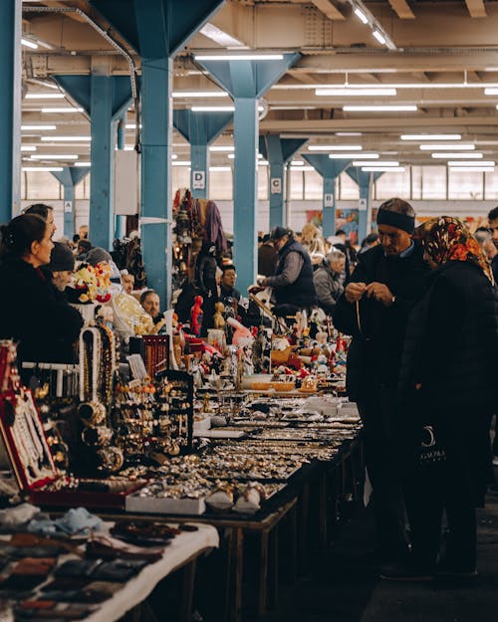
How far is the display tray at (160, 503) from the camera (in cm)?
386.3
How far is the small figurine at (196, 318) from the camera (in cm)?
834.4
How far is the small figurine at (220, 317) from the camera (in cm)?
867.2
